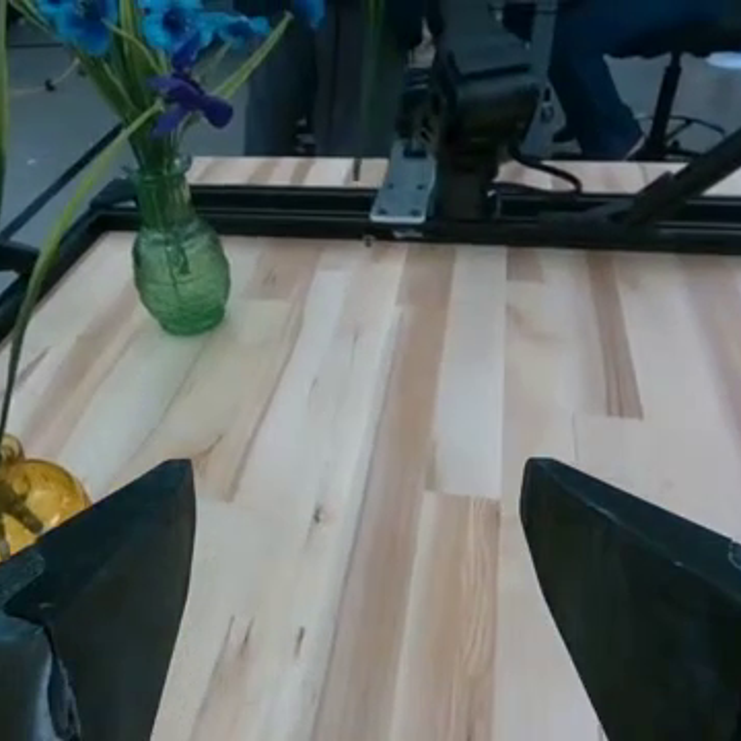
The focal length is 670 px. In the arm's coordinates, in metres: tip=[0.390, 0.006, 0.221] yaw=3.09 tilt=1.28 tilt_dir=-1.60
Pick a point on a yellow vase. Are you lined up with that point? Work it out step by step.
Yellow vase: pixel (9, 511)
Where the gripper would land, going straight down: below the image
Error right in the image ≈ -0.139 m
Error up in the image ≈ 0.110 m
Image right, in the arm's axes = (cos(yaw), sin(yaw)) = (cos(3.09), sin(3.09)) = (-0.999, 0.052)
Image up, in the arm's axes = (-sin(yaw), cos(yaw)) = (-0.052, -0.999)
Move = error right * image right + error up * image up = -0.139 * (-0.999, 0.052) + 0.110 * (-0.052, -0.999) = (0.133, -0.117) m
Goal = tip + move = (0.390, 0.006) + (0.133, -0.117) = (0.523, -0.111) m
Length of the move = sqrt(0.133^2 + (-0.117)^2) = 0.177 m
Lined up (within 0.02 m)? 0.177 >= 0.02, so no
